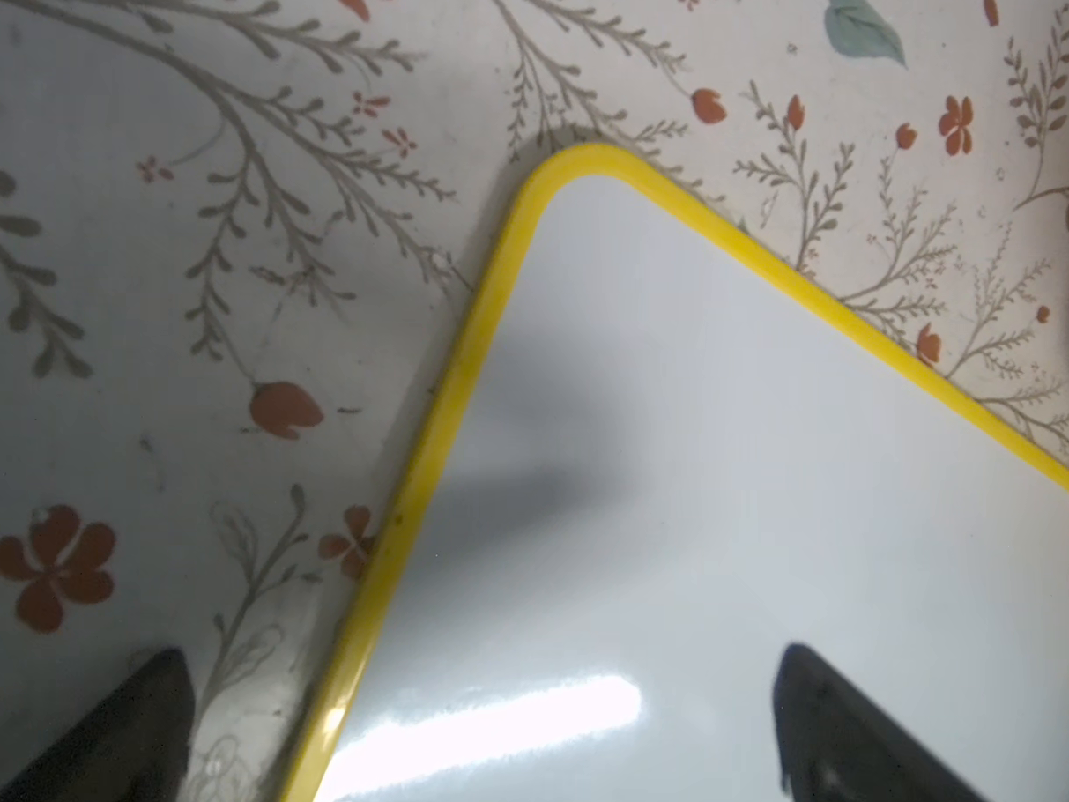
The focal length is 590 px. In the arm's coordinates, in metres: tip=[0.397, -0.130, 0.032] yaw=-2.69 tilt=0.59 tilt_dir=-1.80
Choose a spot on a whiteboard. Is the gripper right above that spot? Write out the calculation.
Whiteboard: at (699, 483)
Where the gripper would land: (437, 621)
Gap right in the picture ~ 0.062 m
Gap up in the picture ~ 0.019 m
Picture right, in the arm's axes = (cos(yaw), sin(yaw)) = (cos(-2.69), sin(-2.69)) = (-0.900, -0.436)
Picture up, in the arm's axes = (-sin(yaw), cos(yaw)) = (0.436, -0.900)
Move = gap right * picture right + gap up * picture up = 0.062 * (-0.900, -0.436) + 0.019 * (0.436, -0.900) = (-0.048, -0.044) m
New position = tip + move = (0.397, -0.130) + (-0.048, -0.044) = (0.349, -0.174) m
Length of the move = sqrt((-0.048)**2 + (-0.044)**2) = 0.065 m
Lined up (within 0.02 m)? 0.065 >= 0.02, so no
